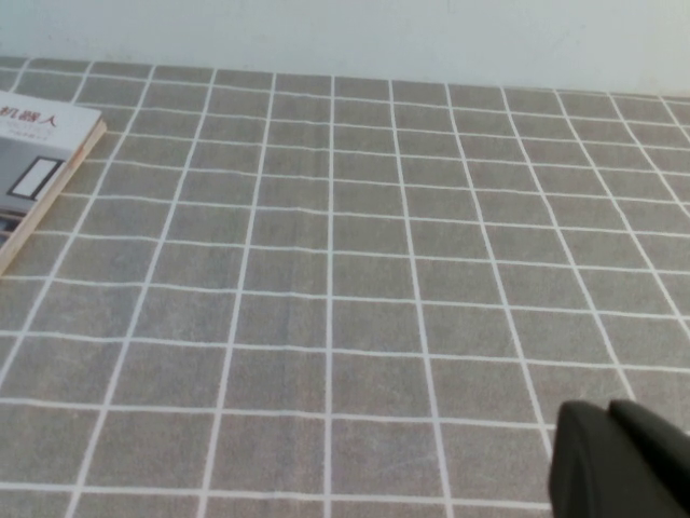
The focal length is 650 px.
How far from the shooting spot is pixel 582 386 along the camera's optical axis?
320 mm

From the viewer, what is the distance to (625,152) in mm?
503

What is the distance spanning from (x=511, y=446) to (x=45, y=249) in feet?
0.846

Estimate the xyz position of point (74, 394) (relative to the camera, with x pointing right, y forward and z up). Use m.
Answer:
(-0.116, 0.286, -0.053)

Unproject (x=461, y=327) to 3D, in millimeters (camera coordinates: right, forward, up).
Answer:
(62, 342, -29)

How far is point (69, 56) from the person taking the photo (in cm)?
52.8

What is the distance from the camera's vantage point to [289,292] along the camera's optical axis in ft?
1.141

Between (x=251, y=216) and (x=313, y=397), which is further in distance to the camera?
(x=251, y=216)

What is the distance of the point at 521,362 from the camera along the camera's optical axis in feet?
1.076

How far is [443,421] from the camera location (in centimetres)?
29.6

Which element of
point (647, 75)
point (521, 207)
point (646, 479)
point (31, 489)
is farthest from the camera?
point (647, 75)

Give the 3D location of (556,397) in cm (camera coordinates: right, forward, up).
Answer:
(10.2, 31.3, -5.9)

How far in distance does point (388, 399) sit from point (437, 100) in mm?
316

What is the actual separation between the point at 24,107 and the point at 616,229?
15.56 inches

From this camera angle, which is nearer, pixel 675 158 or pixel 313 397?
pixel 313 397

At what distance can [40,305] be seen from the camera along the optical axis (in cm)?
32.3

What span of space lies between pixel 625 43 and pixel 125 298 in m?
0.456

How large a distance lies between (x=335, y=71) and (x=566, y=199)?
0.733 feet

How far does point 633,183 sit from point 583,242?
9.4 cm

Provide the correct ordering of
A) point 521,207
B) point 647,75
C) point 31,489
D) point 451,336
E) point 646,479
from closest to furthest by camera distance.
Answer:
point 646,479
point 31,489
point 451,336
point 521,207
point 647,75

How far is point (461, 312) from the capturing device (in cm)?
35.0

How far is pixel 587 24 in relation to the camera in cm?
53.6
